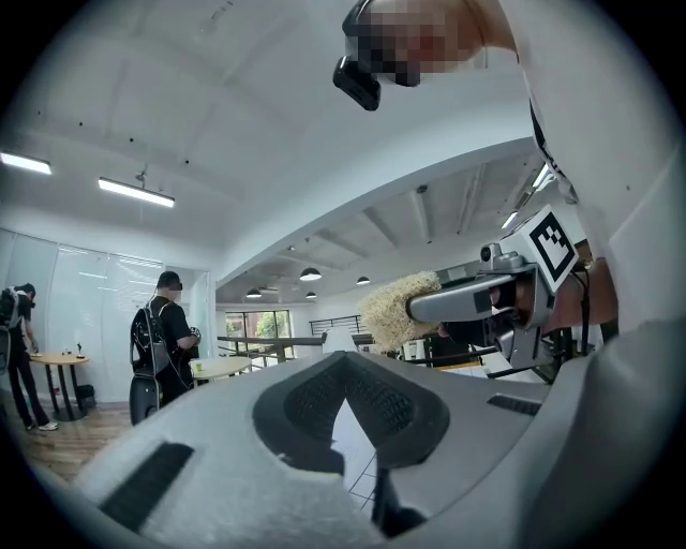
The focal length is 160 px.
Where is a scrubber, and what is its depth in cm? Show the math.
Location: (399, 312)
Edges: (392, 282), (417, 338)
Span in pixels = √((417 - 392)² + (338 - 282)²) = 61 px
Physical span ≈ 6.8 cm
Distance = focal length × physical span / span in pixels = 160 × 6.8 / 61 = 17.8 cm
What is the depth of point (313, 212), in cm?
164.0
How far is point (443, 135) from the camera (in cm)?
100.4
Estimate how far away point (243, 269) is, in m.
2.546
